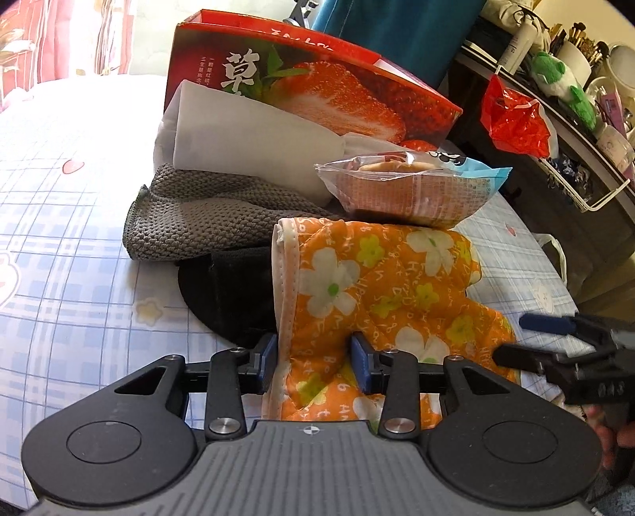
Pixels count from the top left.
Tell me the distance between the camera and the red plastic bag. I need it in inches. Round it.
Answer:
15 in
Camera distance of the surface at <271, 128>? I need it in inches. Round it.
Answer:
8 in
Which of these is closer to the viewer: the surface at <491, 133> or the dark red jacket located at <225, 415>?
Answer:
I can't find the dark red jacket in this picture.
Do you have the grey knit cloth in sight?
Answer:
Yes
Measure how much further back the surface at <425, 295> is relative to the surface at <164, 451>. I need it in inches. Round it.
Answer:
5 in
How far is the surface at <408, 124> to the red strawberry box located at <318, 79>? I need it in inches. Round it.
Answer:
4 in
